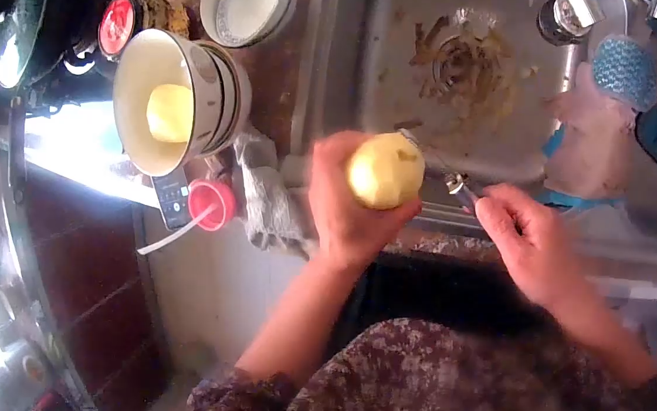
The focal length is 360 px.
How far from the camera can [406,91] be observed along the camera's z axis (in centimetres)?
56.6

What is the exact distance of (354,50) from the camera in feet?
1.782

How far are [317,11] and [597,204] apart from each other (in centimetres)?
42.7

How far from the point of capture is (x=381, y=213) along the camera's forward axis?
29.9cm

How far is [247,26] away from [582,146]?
450 millimetres

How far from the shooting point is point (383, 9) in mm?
511

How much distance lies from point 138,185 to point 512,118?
646 millimetres

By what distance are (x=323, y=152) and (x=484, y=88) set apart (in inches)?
15.10

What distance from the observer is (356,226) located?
30.1 cm

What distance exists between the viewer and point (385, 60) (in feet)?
1.803

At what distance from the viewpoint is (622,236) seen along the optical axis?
360mm

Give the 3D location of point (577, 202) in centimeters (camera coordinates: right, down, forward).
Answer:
(30.9, 0.1, 37.6)

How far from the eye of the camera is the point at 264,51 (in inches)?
17.08

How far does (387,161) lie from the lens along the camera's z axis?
26.7 cm

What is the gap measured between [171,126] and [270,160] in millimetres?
129

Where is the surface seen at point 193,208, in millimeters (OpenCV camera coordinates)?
(-196, 7, 496)

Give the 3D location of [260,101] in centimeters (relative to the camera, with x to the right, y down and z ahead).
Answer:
(-9.2, -13.2, 45.1)
